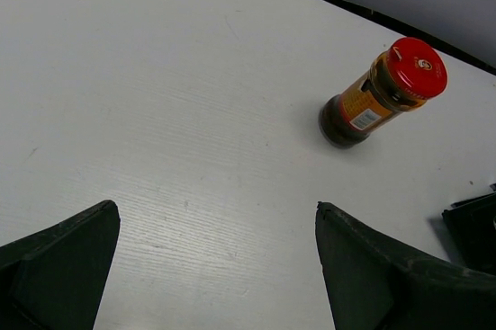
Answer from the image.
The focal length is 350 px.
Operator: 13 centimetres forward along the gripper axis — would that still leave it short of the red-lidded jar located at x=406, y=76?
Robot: yes
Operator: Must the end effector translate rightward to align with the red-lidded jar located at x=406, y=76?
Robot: yes
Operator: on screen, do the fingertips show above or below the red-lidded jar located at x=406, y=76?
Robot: below
